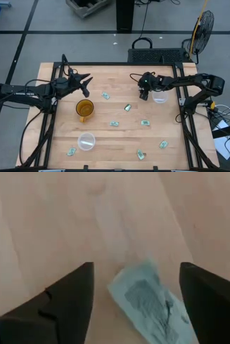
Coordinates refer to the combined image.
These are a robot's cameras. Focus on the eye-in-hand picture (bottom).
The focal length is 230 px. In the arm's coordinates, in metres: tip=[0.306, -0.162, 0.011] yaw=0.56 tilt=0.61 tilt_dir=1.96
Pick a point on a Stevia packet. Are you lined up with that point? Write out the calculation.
Stevia packet: at (150, 307)
Spot straight below the gripper: (128, 273)
Offset right in the image ≈ 0.011 m
Offset up in the image ≈ -0.018 m
Image right, in the arm's axes = (cos(yaw), sin(yaw)) = (cos(0.56), sin(0.56)) = (0.847, 0.531)
Image up, in the arm's axes = (-sin(yaw), cos(yaw)) = (-0.531, 0.847)
Move = offset right · image right + offset up · image up = 0.011 · (0.847, 0.531) + (-0.018) · (-0.531, 0.847) = (0.019, -0.009) m
New position = tip + move = (0.306, -0.162) + (0.019, -0.009) = (0.325, -0.171) m
Distance to move = √(0.019² + (-0.009)²) = 0.021 m
Lined up (within 0.02 m)? 0.021 ≥ 0.02, so no
